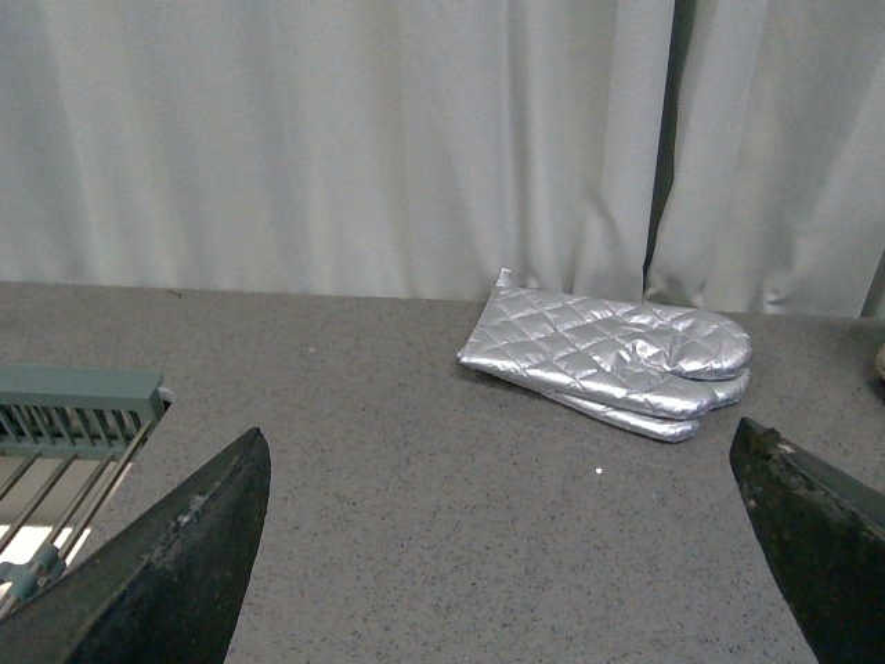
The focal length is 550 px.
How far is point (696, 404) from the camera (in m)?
0.460
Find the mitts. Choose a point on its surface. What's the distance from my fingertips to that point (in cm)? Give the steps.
Where the fingertips would meet: pixel (498, 440), depth ~ 10.2 cm
Mitts: pixel (617, 356), depth ~ 51.0 cm
Ahead = object depth - fingertip depth = 51.0 - 10.2 = 40.8 cm
Right of the fingertips ~ 15.2 cm
Down from the fingertips ~ -0.4 cm
Straight-line distance = sqrt(ahead**2 + right**2 + down**2) = sqrt(40.8**2 + 15.2**2 + (-0.4)**2) = 43.5 cm
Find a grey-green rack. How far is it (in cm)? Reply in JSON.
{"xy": [69, 415], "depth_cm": 48.9}
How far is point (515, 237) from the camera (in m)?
0.617
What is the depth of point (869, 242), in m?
0.603
